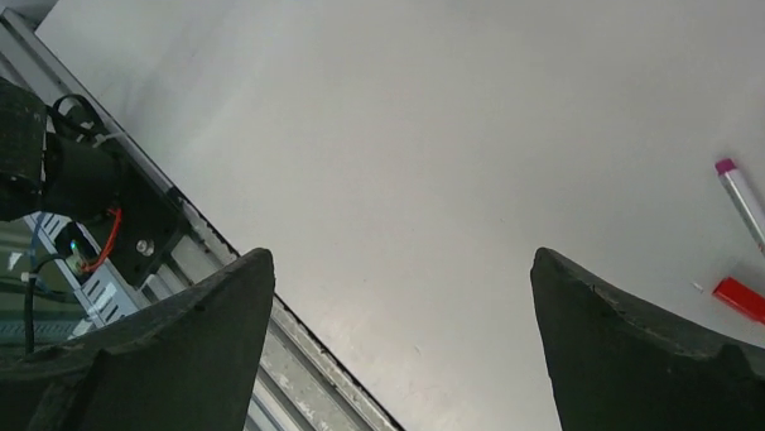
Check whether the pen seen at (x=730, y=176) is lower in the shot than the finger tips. No.
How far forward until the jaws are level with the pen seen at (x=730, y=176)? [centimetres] Around 10.0cm to go.
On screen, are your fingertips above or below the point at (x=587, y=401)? The fingertips appear above the point at (x=587, y=401) in the frame.
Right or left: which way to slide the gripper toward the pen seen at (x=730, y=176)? Right, judging by the image.
